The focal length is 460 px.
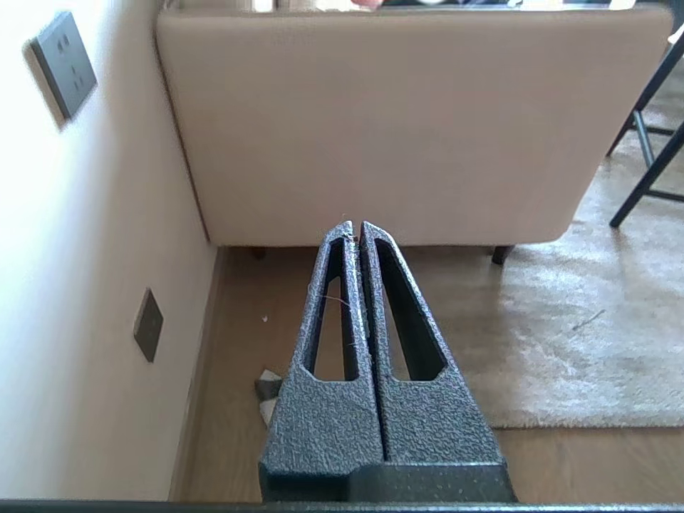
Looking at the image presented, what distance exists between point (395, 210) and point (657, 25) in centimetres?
53.4

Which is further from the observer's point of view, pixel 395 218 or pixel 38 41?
pixel 395 218

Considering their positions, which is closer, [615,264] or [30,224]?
[30,224]

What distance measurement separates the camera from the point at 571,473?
92.6cm

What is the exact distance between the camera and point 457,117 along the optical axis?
2.817 feet

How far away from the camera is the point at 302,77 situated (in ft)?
2.578

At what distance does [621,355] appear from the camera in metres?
1.095

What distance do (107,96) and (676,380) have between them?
1.234 metres

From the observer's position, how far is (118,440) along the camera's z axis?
1.909 ft

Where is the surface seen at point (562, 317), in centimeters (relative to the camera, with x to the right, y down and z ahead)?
(53.4, 15.0, 116.3)

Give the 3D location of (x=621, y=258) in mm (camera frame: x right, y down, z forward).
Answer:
(752, 8, 1298)

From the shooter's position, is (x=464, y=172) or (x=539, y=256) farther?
(x=539, y=256)

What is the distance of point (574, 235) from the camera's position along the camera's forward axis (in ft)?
4.434

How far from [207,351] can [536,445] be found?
2.360ft

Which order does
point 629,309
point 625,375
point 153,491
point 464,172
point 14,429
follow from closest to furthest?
1. point 14,429
2. point 153,491
3. point 464,172
4. point 625,375
5. point 629,309

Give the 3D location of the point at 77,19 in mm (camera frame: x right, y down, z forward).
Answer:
(-287, -256, 488)

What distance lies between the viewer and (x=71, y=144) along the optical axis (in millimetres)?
473

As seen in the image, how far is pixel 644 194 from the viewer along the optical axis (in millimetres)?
1300

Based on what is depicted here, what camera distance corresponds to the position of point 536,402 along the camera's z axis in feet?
3.318

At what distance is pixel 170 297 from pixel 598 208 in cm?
125.8

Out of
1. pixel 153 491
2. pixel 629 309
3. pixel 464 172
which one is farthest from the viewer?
pixel 629 309

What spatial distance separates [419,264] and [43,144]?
97.5 cm

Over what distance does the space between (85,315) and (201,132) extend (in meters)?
0.462
